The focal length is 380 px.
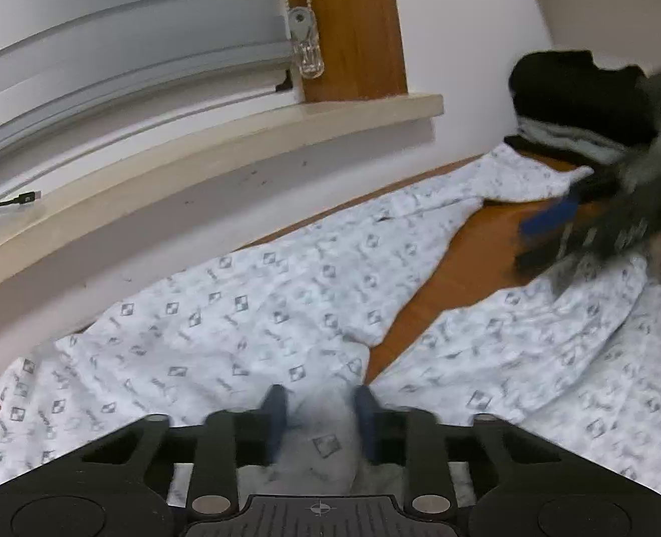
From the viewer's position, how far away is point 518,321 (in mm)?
210

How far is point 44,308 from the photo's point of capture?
0.26 m

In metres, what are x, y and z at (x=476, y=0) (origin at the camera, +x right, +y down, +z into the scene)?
(0.231, -0.433, 0.455)

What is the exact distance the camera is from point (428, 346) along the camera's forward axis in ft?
0.66

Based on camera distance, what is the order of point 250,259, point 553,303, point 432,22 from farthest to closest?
point 432,22
point 250,259
point 553,303

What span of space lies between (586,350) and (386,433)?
15.6 cm

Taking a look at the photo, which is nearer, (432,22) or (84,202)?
(84,202)

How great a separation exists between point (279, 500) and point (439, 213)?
1.112 feet

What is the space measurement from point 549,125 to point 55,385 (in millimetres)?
775

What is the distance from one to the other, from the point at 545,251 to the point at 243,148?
246 mm

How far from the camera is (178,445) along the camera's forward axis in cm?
8.0

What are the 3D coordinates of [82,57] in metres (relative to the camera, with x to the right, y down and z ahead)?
(-0.234, -0.212, 0.263)

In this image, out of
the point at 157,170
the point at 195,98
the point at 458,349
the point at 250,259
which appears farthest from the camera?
the point at 195,98

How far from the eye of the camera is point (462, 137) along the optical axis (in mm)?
530

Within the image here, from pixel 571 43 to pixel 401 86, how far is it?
24.25 inches

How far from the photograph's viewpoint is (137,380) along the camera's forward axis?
20.4 centimetres

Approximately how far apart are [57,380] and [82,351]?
0.03 meters

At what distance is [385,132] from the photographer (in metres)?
0.43

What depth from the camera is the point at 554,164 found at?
1.671ft

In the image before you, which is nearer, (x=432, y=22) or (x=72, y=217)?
(x=72, y=217)

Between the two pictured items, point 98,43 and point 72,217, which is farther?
point 98,43

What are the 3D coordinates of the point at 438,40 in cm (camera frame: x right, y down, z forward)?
(14.6, -31.4, 43.2)

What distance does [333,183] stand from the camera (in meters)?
0.41
